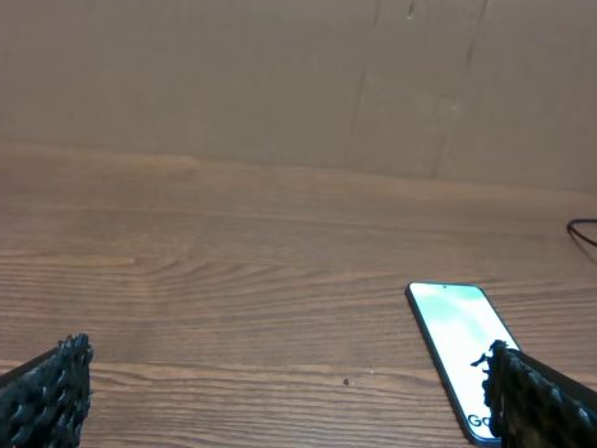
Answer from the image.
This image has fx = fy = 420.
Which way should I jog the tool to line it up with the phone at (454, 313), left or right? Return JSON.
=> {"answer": "right"}
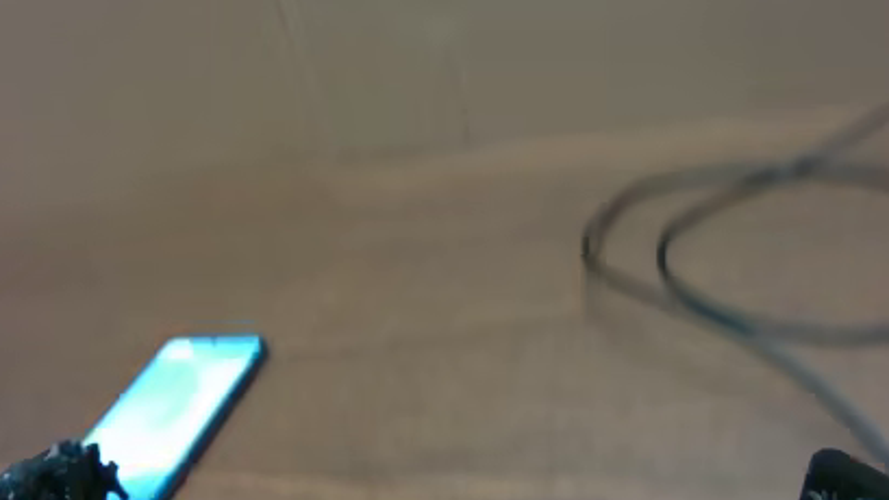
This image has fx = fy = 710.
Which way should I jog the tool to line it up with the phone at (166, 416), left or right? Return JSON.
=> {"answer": "left"}
